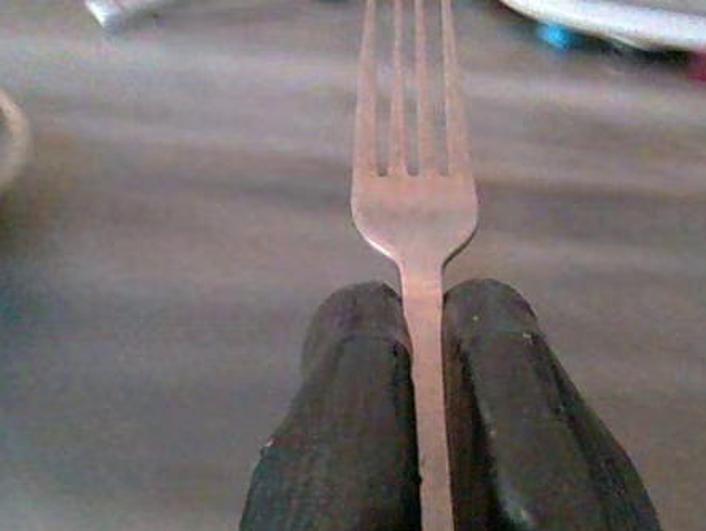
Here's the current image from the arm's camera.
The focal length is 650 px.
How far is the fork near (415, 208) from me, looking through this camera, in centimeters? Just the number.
12.8
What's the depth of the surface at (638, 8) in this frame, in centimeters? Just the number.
38.7
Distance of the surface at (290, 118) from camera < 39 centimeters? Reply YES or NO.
YES
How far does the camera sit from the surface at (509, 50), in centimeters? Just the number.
41.1
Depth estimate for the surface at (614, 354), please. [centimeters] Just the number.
17.5
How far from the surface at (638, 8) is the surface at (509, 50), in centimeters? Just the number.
7.9
